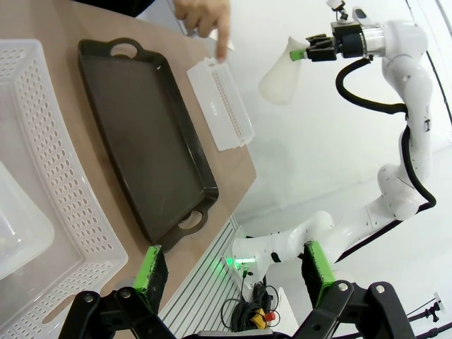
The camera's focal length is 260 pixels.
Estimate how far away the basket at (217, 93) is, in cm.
76.3
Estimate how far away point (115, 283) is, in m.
0.31
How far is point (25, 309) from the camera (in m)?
0.19
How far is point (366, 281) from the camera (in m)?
1.62
